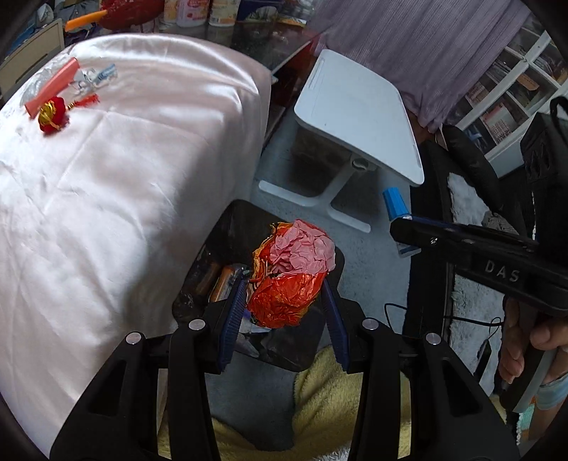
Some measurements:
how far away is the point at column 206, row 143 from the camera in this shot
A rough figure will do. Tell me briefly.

Estimated at 15 centimeters.

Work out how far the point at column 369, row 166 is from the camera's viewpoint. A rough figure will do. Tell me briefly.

Estimated at 44 centimeters.

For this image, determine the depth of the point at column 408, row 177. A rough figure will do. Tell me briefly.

42 centimeters.

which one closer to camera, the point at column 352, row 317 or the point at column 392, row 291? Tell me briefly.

It's the point at column 352, row 317.

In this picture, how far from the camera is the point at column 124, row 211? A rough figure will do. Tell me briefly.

The depth is 11 centimeters.

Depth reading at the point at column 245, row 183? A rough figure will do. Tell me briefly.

Close to 30 centimeters.

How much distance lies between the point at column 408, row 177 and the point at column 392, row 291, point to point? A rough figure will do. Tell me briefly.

37 centimeters or so.

